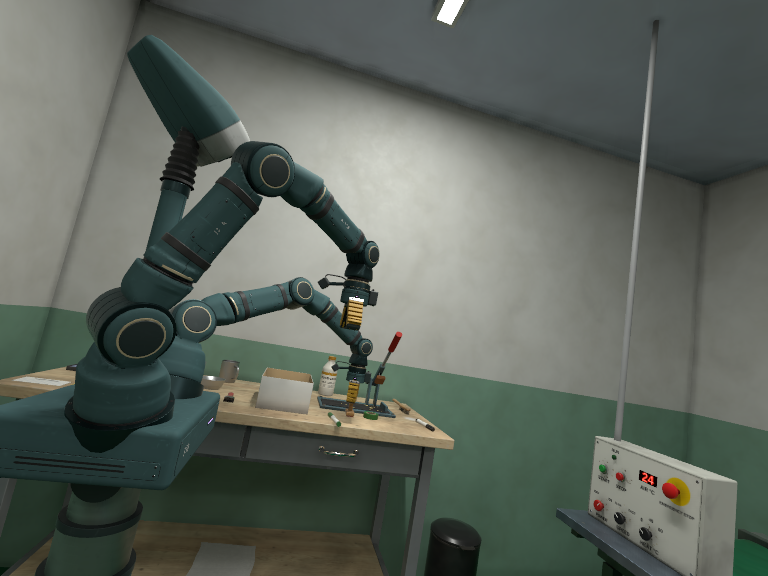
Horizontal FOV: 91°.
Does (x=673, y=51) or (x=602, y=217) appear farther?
(x=602, y=217)

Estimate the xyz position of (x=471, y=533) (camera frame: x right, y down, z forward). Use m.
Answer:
(0.423, 1.188, 1.820)

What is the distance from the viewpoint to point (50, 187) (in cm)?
155.9

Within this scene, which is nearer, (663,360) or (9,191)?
(9,191)

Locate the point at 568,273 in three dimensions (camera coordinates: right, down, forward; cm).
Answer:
(116.2, -9.1, 236.9)

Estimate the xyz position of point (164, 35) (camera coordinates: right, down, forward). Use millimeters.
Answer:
(-1127, -1297, 1932)

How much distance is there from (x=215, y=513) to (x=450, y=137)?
2364 millimetres

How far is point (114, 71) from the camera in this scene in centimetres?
182.6

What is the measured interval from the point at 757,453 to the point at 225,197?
2.969 meters

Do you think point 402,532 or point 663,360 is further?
point 663,360

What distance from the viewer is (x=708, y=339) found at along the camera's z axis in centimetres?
246.6

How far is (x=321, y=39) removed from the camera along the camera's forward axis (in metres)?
1.973

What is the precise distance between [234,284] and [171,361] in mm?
1066

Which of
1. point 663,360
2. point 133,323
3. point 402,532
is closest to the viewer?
point 133,323

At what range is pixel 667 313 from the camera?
252.1 cm

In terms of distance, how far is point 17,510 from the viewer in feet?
5.318

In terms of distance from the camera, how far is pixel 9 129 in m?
1.304

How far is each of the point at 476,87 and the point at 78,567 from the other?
7.989 ft

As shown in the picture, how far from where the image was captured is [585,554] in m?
2.225

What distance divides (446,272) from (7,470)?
1.890 metres

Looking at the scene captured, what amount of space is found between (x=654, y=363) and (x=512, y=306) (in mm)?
1089

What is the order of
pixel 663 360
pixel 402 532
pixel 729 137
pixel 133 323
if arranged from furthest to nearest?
pixel 663 360 → pixel 729 137 → pixel 402 532 → pixel 133 323

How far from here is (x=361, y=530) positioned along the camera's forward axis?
1.943 m
